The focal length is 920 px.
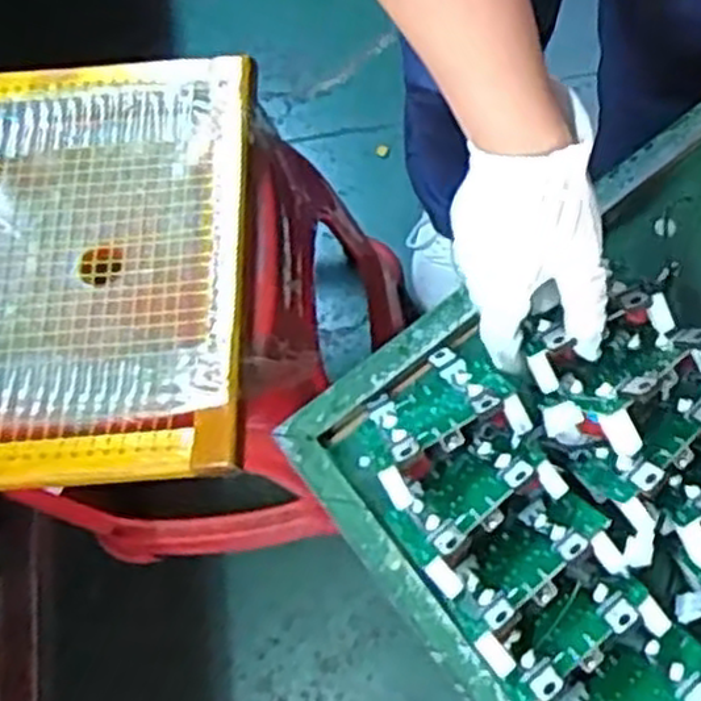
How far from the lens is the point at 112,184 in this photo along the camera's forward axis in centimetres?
77.0

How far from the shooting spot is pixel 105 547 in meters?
1.131

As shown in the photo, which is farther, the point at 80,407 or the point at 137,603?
the point at 137,603

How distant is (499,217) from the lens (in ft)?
1.589

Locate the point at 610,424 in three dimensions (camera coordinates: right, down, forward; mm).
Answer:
(138, 38, 474)

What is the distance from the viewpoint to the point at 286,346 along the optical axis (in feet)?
2.532

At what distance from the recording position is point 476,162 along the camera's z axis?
48.3 cm

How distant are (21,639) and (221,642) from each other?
24.6 centimetres

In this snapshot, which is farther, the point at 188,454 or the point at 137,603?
the point at 137,603

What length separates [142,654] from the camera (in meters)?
1.167

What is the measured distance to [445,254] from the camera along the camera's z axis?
114.6cm

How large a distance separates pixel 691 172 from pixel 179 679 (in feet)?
2.880

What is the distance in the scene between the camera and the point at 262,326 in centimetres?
74.2

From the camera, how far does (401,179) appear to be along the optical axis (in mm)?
1267

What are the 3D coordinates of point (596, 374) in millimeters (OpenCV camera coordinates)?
(144, 13, 525)

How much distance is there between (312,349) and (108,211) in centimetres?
19.4

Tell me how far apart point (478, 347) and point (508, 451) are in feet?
0.274

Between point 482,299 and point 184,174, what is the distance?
347 mm

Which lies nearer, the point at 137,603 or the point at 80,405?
the point at 80,405

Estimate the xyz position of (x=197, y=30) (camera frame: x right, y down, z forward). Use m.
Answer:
(-0.212, -0.464, 1.352)

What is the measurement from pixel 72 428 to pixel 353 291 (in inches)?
21.77
